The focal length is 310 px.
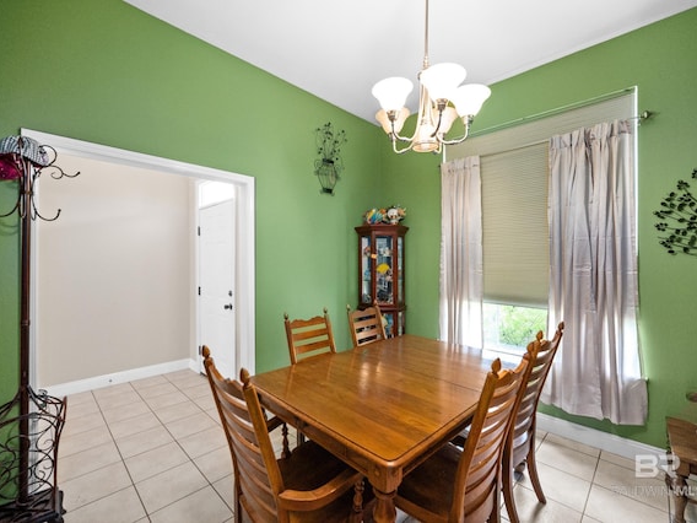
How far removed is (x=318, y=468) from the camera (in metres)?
1.43

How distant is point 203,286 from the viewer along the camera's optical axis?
3.82 m

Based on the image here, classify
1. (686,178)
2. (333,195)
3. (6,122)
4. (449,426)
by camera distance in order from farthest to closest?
(333,195) > (686,178) > (6,122) > (449,426)

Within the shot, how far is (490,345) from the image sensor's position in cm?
300

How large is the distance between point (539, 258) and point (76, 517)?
3.55 metres

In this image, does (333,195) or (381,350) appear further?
(333,195)

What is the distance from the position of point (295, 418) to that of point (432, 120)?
171cm

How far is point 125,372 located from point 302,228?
274 cm

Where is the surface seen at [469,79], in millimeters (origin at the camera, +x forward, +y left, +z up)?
(2863, -1106, 1671)

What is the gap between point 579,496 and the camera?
6.17 feet

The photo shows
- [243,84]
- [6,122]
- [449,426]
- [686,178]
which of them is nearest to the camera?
[449,426]

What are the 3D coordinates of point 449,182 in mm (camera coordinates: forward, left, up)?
(3106, -1005, 789)

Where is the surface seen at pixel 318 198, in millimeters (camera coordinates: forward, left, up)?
(3214, 313, 654)

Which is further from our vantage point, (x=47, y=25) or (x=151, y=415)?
(x=151, y=415)

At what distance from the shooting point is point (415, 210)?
349 centimetres

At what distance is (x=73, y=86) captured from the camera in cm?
184

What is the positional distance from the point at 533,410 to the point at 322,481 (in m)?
1.18

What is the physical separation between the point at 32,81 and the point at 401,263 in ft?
10.3

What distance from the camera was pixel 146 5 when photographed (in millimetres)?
2060

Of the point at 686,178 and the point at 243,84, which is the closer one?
the point at 686,178

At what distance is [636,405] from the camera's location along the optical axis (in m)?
2.19

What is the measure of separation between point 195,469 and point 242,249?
5.35 feet

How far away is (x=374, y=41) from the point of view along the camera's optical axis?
92.9 inches
